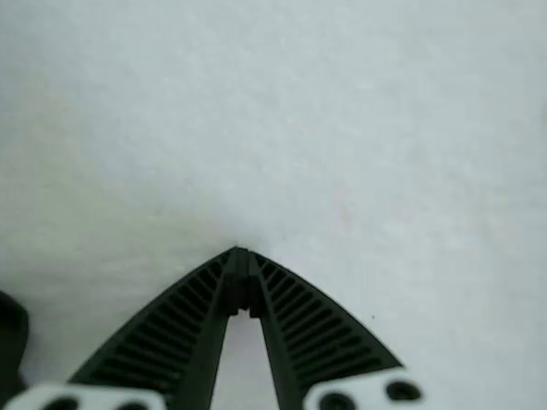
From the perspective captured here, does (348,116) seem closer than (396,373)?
No

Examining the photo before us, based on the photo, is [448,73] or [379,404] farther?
[448,73]

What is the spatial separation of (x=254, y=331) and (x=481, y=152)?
0.273ft

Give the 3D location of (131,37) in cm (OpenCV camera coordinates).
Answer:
(-3.8, -4.5, 11.3)

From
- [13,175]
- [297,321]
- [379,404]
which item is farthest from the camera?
[13,175]

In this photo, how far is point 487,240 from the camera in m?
0.120

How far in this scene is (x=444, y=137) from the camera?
0.114 m

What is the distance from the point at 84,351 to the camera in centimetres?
13.2

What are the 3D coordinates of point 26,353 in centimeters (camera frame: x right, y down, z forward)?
(-7.9, 4.7, 13.3)

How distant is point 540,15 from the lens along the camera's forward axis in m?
0.107

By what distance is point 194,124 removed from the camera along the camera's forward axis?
0.116 meters

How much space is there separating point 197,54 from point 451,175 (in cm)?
7.7

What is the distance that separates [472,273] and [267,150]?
0.069 meters

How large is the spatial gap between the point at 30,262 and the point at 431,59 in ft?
0.423

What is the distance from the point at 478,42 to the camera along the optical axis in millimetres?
109

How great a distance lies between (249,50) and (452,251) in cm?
8.0

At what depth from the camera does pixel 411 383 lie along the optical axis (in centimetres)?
7.8

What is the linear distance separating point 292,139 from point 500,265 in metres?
0.070

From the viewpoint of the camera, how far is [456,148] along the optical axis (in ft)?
0.376

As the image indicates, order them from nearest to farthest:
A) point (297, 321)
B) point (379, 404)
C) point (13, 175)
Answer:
point (379, 404) < point (297, 321) < point (13, 175)

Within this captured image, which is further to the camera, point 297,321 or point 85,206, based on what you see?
point 85,206

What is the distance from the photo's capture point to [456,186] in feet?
0.384

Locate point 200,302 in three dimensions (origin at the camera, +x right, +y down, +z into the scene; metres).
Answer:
(-0.018, 0.024, 0.104)
